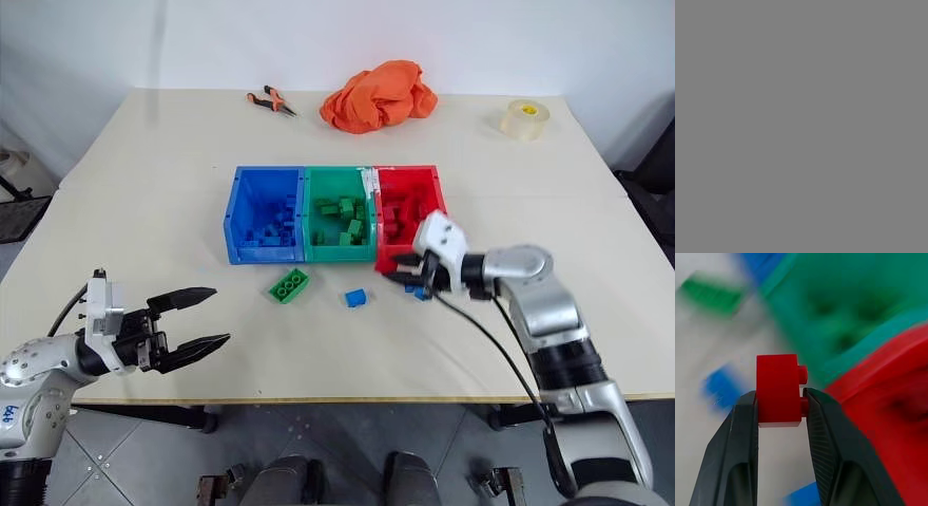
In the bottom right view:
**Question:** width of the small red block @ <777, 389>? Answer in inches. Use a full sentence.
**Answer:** A grasp on the small red block @ <777, 389> requires a jaw opening of about 0.7 inches.

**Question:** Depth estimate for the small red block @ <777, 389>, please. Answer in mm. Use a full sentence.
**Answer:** The small red block @ <777, 389> appears at a camera distance of 93 millimetres.

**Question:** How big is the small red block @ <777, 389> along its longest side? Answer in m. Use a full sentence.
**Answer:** The true length of the small red block @ <777, 389>, not its pixel size, is 0.034 metres.

